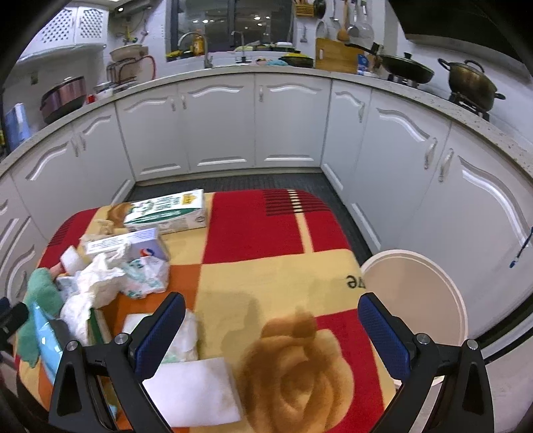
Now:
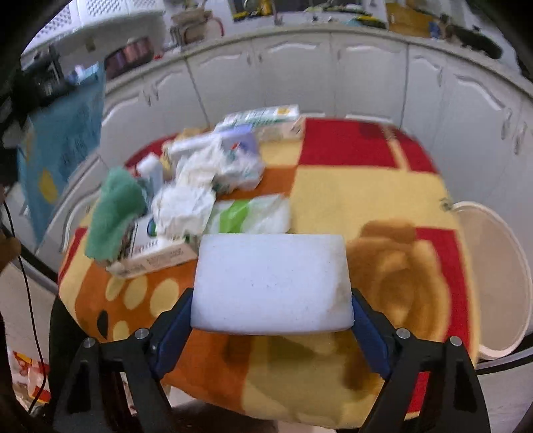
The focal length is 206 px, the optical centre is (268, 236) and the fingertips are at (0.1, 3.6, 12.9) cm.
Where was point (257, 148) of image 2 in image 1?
[162, 250]
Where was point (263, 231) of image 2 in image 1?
[173, 354]
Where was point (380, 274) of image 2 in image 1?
[280, 371]
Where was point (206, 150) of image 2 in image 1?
[112, 259]
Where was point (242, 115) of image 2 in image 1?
[150, 204]
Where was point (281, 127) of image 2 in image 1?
[186, 218]
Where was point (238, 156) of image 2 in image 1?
[143, 265]
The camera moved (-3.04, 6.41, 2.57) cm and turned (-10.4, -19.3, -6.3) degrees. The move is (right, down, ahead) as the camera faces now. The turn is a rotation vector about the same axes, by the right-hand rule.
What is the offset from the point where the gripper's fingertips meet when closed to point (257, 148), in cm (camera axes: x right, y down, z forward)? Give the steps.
In image 1: (162, 250)
Lens distortion: too large to triangulate
Depth by eye ≈ 22.4 cm
Right of the camera ≈ -1.2 cm
Down from the camera ≈ -10.2 cm
Offset = (right, down, depth) - fingertips = (-1.2, -10.2, 22.4) - (0.1, 3.6, 12.9) = (-1.3, -13.8, 9.5) cm
Between the fingers? no
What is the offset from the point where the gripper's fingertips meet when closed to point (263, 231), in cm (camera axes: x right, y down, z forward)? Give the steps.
In image 1: (173, 354)
Lens distortion: too large to triangulate
Depth by eye ≈ 15.5 cm
Right of the camera = (x - centre x) × depth / focal length = (263 - 268) × 15.5 / 206 = -0.4 cm
Down from the camera = (y - centre y) × depth / focal length = (231 - 236) × 15.5 / 206 = -0.4 cm
Offset = (right, down, depth) - fingertips = (-0.4, -0.4, 15.5) - (0.1, 3.6, 12.9) = (-0.5, -4.0, 2.6) cm
Between the fingers? no
